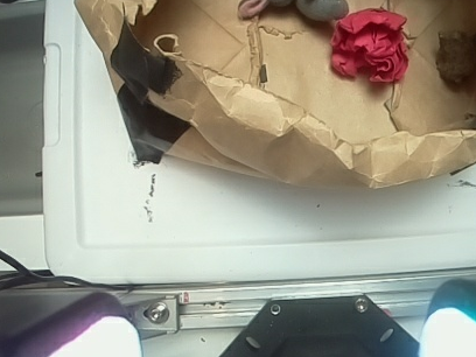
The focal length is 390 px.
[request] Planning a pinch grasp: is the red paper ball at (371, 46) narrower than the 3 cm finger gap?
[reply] No
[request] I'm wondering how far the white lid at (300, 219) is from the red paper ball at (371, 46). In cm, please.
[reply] They're about 13.4 cm apart.
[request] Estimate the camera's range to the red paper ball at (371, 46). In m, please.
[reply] The depth is 0.262 m.
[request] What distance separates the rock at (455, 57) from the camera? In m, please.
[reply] 0.272 m or so.
